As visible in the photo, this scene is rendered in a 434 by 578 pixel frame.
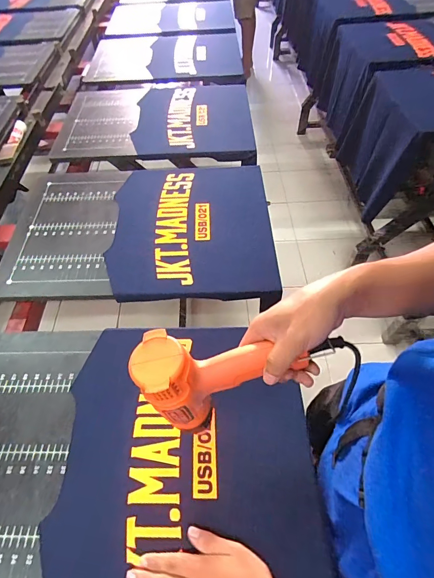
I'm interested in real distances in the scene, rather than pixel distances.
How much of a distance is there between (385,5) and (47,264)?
210.8cm

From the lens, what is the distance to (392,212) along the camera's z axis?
202.5 centimetres

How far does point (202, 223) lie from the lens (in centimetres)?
80.2

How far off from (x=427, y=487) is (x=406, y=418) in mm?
59

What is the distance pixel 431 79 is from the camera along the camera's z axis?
124.1 cm

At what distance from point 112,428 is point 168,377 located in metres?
0.261

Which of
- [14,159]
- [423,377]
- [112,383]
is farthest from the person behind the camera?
[14,159]

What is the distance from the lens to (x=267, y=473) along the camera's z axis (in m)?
0.533

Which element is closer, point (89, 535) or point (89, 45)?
point (89, 535)

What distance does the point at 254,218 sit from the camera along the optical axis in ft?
2.681

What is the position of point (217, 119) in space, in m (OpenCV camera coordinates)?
(-0.002, -0.563, 1.100)

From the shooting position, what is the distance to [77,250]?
0.763 metres

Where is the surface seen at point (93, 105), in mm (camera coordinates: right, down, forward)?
(-442, -654, 1149)

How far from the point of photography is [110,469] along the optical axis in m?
0.512

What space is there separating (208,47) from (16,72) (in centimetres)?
87.9

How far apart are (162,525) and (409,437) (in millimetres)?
333

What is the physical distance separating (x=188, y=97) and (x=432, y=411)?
1203 millimetres

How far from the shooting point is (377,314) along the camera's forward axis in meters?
0.401

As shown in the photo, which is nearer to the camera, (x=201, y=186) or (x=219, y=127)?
(x=201, y=186)

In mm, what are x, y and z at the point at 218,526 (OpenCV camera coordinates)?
(-1, 310, 477)

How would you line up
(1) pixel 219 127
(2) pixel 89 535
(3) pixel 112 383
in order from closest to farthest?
(2) pixel 89 535 → (3) pixel 112 383 → (1) pixel 219 127

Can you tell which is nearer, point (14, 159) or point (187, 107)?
point (14, 159)

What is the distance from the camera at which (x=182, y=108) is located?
44.96 inches
